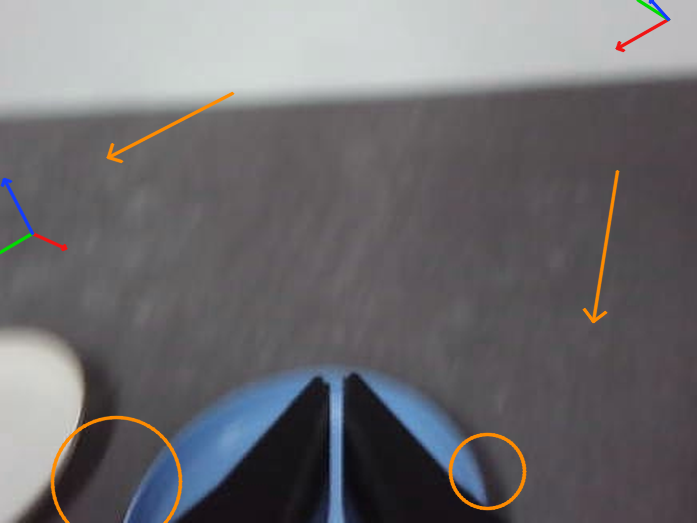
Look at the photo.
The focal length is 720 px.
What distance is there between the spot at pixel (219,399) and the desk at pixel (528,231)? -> Between the spot at pixel (219,399) and the desk at pixel (528,231), the distance is 10.5 inches.
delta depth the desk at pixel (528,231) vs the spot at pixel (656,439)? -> The distance from the camera to the desk at pixel (528,231) exceeds that to the spot at pixel (656,439) by 5.9 inches.
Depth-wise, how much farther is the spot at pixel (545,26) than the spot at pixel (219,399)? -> The depth offset of the spot at pixel (545,26) relative to the spot at pixel (219,399) is 7.8 inches.
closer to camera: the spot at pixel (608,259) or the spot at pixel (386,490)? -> In this photo, of the spot at pixel (608,259) and the spot at pixel (386,490), the one closer to the camera is the spot at pixel (386,490).
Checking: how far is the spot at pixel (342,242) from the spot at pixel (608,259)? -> The real-world distance between the spot at pixel (342,242) and the spot at pixel (608,259) is approximately 8.1 inches.
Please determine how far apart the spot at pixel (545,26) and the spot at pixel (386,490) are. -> The distance separating the spot at pixel (545,26) and the spot at pixel (386,490) is roughly 27.1 inches.
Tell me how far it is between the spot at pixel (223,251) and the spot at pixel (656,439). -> A string stretched from the spot at pixel (223,251) to the spot at pixel (656,439) would measure 14.4 inches.
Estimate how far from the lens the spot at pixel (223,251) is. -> The distance from the camera to the spot at pixel (223,251) is 24.5 inches.
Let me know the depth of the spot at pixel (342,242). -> The spot at pixel (342,242) sits 23.6 inches from the camera.
